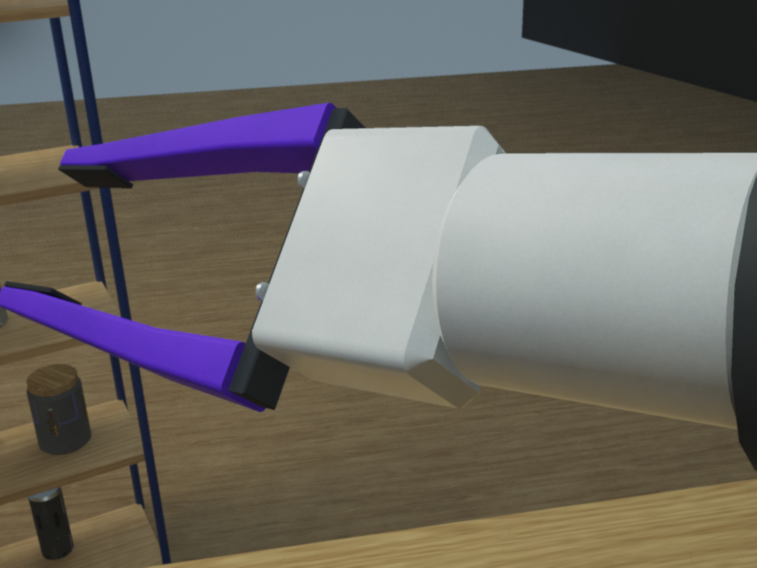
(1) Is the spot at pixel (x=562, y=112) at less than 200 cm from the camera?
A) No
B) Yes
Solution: A
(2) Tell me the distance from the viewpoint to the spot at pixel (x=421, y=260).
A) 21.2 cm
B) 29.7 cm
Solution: A
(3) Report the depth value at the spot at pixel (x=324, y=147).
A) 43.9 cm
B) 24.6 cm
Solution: B
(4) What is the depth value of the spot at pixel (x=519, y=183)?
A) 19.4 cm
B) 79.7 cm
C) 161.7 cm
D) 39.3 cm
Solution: A
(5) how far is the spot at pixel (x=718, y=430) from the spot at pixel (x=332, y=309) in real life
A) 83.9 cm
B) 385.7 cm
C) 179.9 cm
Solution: C
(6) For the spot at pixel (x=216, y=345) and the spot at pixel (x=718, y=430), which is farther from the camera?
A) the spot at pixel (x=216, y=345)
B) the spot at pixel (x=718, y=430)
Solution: B
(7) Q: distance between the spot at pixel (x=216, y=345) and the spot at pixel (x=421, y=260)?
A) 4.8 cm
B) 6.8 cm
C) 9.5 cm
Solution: B
